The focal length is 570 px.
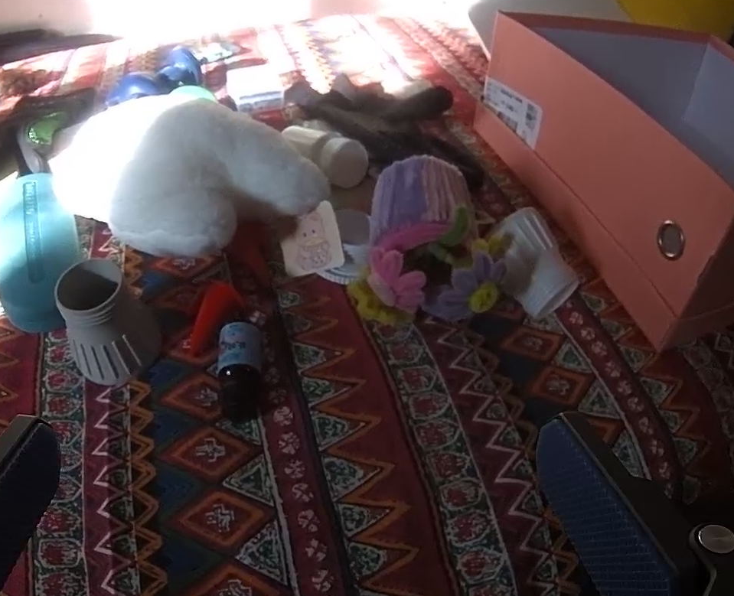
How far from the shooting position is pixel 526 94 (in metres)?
0.452

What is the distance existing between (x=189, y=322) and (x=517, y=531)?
225mm

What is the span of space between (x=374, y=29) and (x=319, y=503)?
670 mm

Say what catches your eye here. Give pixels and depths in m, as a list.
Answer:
- small dark bottle [239, 363]: 0.302 m
- white plush toy [186, 176]: 0.335 m
- table [302, 535]: 0.258 m
- white ribbed cup [536, 264]: 0.355 m
- blue bottle [33, 245]: 0.333 m
- grey ribbed cup [106, 317]: 0.282 m

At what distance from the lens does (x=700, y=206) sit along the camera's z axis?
0.985 ft

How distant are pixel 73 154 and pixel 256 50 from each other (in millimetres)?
353

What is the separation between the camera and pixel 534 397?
32.6 centimetres

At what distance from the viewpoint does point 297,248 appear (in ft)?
1.233

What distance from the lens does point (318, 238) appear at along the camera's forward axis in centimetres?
37.0

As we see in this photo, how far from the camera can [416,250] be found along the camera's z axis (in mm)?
326

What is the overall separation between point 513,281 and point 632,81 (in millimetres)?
362

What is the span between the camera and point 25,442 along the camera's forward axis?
78 mm

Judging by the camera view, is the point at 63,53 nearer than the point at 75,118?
No

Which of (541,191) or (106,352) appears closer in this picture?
(106,352)

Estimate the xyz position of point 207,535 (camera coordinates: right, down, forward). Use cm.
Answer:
(-7.3, 11.6, 25.2)

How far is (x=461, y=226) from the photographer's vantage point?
1.060 feet

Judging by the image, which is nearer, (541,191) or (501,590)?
(501,590)

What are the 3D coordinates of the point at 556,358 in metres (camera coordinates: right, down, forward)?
(0.120, 0.039, 0.349)
